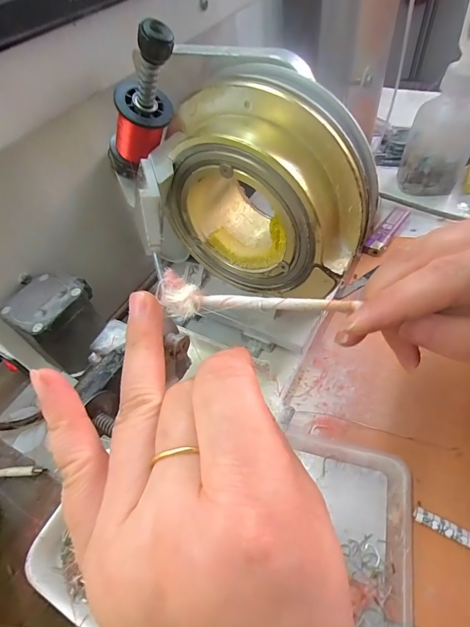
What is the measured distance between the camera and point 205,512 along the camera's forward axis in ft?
0.284

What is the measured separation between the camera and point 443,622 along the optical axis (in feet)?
0.613

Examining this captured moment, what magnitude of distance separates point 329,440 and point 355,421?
25 millimetres

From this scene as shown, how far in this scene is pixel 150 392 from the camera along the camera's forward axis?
12.3cm

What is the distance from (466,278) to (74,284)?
0.700 ft

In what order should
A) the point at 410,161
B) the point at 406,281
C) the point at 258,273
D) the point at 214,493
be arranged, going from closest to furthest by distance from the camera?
the point at 214,493, the point at 406,281, the point at 258,273, the point at 410,161

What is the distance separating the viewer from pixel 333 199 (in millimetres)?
165

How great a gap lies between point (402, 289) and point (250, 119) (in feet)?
0.326

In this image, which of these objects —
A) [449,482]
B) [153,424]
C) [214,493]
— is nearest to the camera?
[214,493]

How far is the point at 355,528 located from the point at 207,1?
0.364 m

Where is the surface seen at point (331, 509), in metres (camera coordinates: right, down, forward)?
(0.062, 0.126, 0.224)

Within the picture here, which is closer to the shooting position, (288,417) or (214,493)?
(214,493)

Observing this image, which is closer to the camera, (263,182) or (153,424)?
(153,424)

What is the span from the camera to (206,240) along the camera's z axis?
20.9 centimetres

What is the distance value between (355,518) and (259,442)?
169 millimetres

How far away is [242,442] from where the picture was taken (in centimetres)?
9.5

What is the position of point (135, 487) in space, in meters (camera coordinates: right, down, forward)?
(-0.030, 0.052, 0.104)

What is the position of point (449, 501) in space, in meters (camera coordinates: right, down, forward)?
(0.137, 0.120, 0.221)

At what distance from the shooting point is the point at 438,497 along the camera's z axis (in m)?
0.224

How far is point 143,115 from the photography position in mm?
162

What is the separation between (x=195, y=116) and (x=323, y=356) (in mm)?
205

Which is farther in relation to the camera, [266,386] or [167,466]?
[266,386]

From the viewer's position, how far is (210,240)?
0.209 meters
